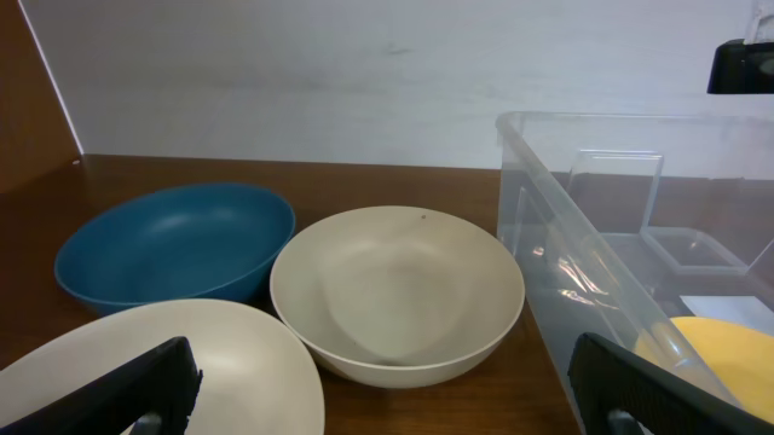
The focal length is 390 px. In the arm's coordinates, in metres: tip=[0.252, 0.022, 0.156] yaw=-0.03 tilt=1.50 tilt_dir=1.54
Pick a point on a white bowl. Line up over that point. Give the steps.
White bowl: at (399, 284)
Spot straight below the gripper: below the picture
Error right in the picture ~ 0.013 m
Error up in the picture ~ 0.228 m
Picture right, in the arm's axes = (cos(yaw), sin(yaw)) = (cos(-0.03), sin(-0.03)) = (1.000, -0.030)
Picture up, in the arm's axes = (-sin(yaw), cos(yaw)) = (0.030, 1.000)
Move = error right * picture right + error up * picture up = 0.013 * (1.000, -0.030) + 0.228 * (0.030, 1.000) = (0.020, 0.228) m
Target = tip + move = (0.252, 0.022) + (0.020, 0.228) = (0.272, 0.250) m
Length of the move = sqrt(0.020**2 + 0.228**2) = 0.229 m
Lined up to begin with (within 0.02 m)? 0.229 >= 0.02, so no
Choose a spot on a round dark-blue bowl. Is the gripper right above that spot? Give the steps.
Round dark-blue bowl: at (186, 243)
Spot straight below the gripper: below the picture
Error right in the picture ~ -0.220 m
Error up in the picture ~ 0.291 m
Picture right, in the arm's axes = (cos(yaw), sin(yaw)) = (cos(-0.03), sin(-0.03)) = (1.000, -0.030)
Picture up, in the arm's axes = (-sin(yaw), cos(yaw)) = (0.030, 1.000)
Move = error right * picture right + error up * picture up = -0.220 * (1.000, -0.030) + 0.291 * (0.030, 1.000) = (-0.211, 0.298) m
Target = tip + move = (0.252, 0.022) + (-0.211, 0.298) = (0.041, 0.320) m
Length of the move = sqrt((-0.211)**2 + 0.298**2) = 0.365 m
Lined up (within 0.02 m)? 0.365 >= 0.02, so no
